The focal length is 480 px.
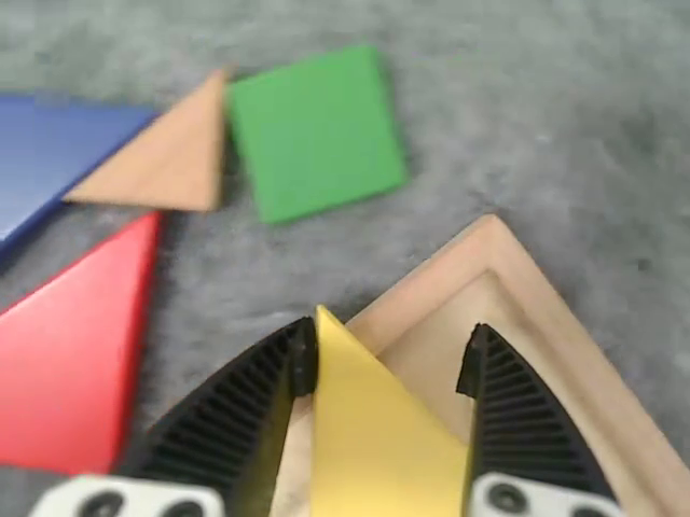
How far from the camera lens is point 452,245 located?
0.415ft

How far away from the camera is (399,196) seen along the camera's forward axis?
0.13 meters

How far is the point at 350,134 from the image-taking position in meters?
0.12

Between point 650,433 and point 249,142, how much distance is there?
0.13 m

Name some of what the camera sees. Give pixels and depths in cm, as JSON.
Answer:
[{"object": "yellow triangle", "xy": [367, 441], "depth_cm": 11.9}]

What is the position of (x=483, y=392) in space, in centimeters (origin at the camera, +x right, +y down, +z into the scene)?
(2.5, 2.7, 9.7)

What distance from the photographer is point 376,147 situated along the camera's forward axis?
0.381 ft

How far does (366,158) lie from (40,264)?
86mm

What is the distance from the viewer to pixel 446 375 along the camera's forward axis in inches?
5.18

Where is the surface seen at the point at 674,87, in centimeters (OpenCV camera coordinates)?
(8.5, -4.5, 12.9)

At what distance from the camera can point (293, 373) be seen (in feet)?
0.36

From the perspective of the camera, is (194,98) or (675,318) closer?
(194,98)

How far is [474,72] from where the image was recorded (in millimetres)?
125

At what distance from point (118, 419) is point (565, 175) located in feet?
0.43

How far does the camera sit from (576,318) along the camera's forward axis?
0.13m

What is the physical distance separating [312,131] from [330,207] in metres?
0.02
